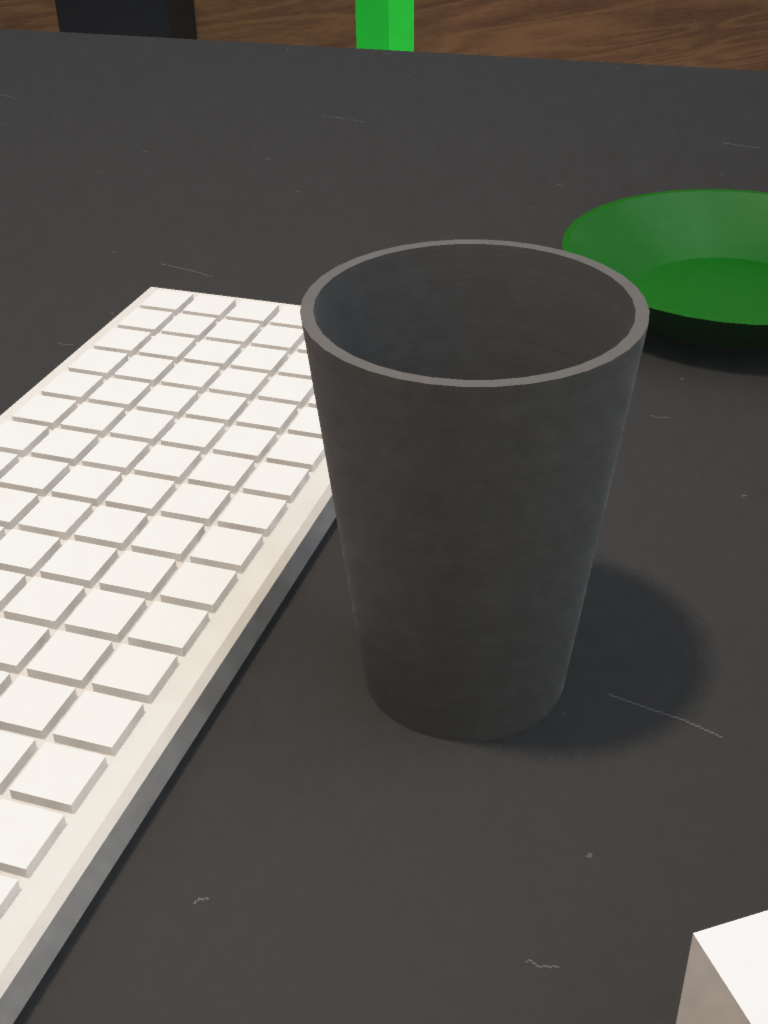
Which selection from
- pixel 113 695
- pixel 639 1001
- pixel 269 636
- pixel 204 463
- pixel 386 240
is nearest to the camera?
pixel 639 1001

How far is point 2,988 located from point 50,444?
0.677 ft

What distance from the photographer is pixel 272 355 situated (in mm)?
464

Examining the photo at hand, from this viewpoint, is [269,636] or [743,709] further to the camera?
[269,636]

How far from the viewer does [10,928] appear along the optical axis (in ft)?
0.842

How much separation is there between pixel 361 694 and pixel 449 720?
0.030 meters

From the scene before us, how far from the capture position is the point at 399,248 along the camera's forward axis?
309 mm

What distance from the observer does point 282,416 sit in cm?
42.6

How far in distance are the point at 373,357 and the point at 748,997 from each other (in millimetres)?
176

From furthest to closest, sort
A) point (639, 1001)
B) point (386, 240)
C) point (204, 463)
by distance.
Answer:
point (386, 240) > point (204, 463) > point (639, 1001)

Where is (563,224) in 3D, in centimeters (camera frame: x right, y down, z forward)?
(8.9, -14.2, 61.5)

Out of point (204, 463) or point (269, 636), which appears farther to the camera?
point (204, 463)

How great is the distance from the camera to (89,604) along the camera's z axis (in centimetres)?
34.1

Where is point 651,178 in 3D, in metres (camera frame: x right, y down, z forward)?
(0.144, -0.179, 0.669)

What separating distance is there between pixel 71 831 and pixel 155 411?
7.41 inches

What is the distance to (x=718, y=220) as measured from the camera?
1.888 ft

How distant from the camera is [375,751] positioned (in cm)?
31.6

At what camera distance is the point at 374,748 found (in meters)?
0.317

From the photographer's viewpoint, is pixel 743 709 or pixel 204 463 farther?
pixel 204 463

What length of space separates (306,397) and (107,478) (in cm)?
8.1

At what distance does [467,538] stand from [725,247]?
13.78 inches

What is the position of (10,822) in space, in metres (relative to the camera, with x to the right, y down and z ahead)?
(-0.083, 0.069, 0.276)

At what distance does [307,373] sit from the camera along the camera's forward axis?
452mm
